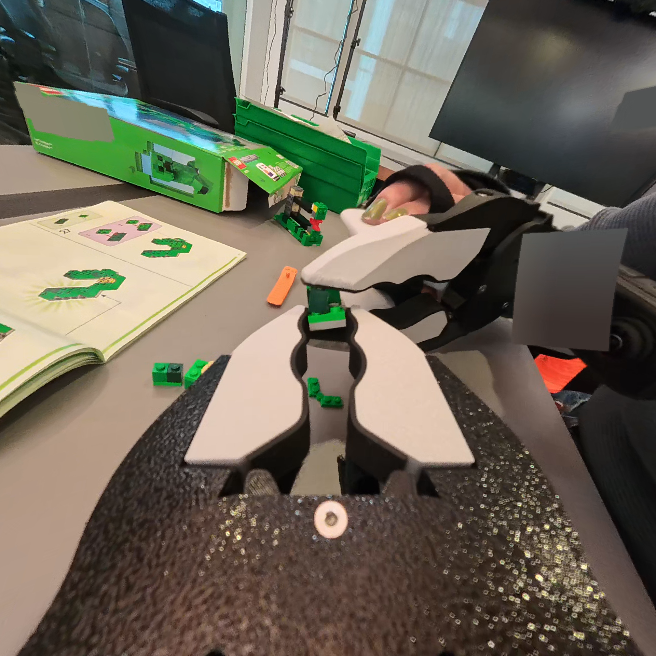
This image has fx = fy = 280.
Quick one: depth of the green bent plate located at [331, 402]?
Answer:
0.202 m.
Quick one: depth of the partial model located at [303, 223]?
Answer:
0.423 m.
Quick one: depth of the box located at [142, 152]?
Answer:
0.366 m.
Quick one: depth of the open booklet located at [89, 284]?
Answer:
0.221 m.
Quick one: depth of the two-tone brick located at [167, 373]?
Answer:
0.170 m.
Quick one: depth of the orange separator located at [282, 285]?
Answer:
0.300 m.
